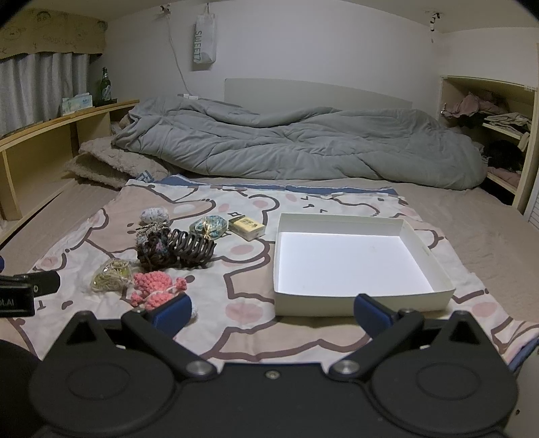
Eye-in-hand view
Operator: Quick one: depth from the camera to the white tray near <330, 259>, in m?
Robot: 0.501 m.
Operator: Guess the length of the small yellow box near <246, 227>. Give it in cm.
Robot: 8.3 cm.
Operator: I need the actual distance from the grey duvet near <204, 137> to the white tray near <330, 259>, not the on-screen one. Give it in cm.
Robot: 73.5 cm.
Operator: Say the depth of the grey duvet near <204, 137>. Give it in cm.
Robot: 93.7 cm.
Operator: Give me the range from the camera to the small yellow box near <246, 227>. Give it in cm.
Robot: 55.9 cm.
